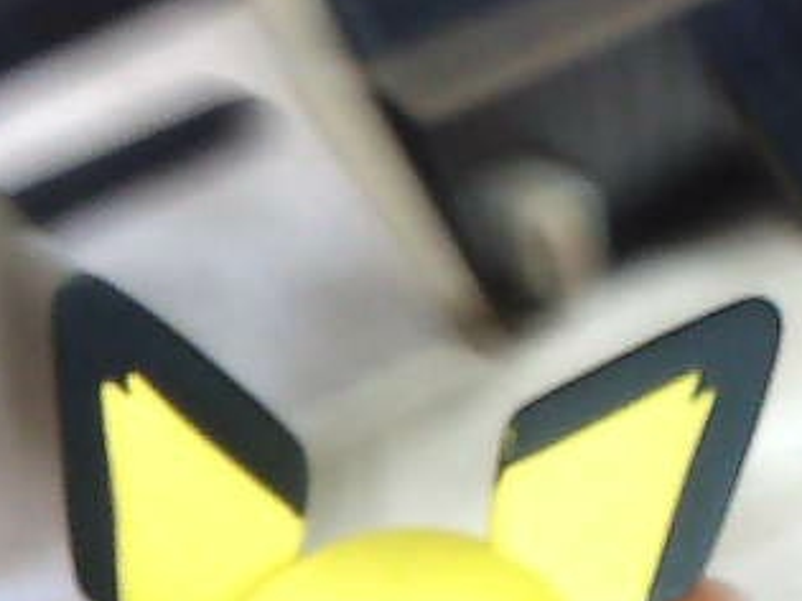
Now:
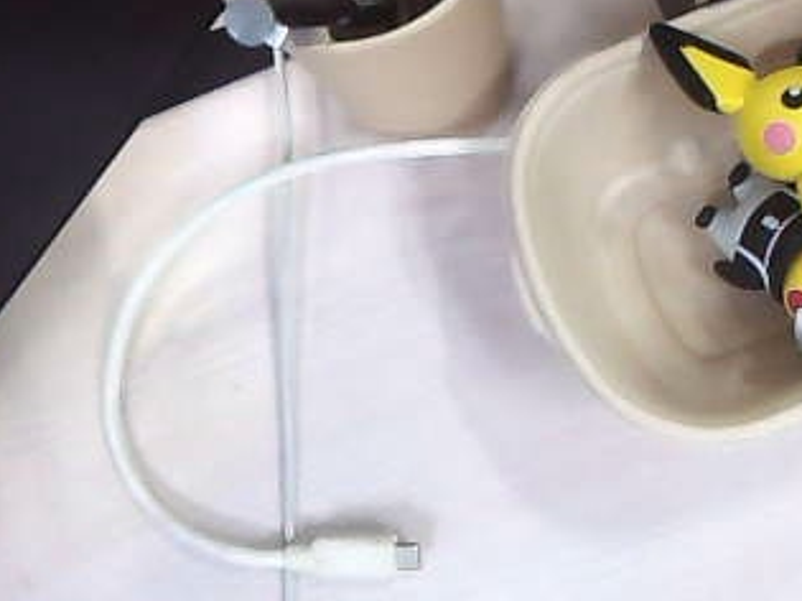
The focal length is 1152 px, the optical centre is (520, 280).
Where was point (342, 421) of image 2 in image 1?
out of view
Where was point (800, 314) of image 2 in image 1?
out of view
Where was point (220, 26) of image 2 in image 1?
out of view
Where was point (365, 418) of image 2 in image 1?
out of view
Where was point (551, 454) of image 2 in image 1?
out of view
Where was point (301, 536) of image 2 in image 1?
out of view
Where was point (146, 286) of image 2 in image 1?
out of view
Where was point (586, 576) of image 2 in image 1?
out of view
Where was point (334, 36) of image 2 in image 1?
out of view
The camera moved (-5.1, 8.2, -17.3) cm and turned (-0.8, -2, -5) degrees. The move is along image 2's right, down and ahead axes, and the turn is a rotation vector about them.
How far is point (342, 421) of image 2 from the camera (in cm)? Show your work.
In image 1: out of view, so can't triangulate
Depth ≈ 34.6 cm
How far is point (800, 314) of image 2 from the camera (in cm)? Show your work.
In image 1: out of view, so can't triangulate
Depth ≈ 30.6 cm
